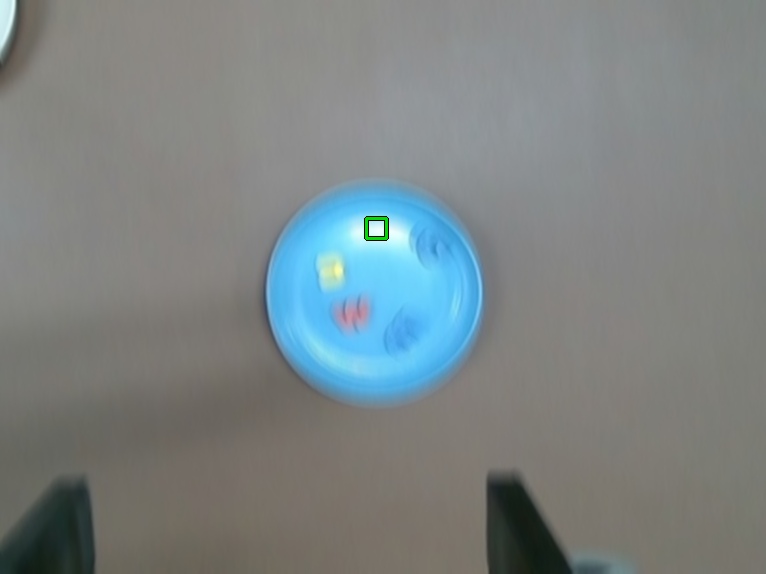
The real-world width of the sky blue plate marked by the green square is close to 201 millimeters.
